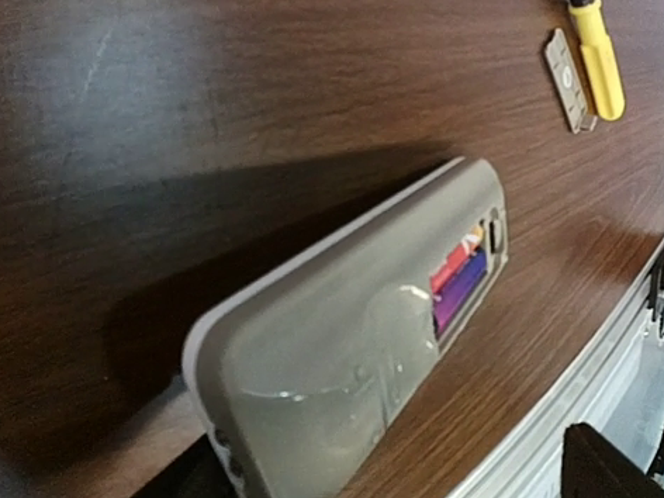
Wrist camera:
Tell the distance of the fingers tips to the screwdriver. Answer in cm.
23.1

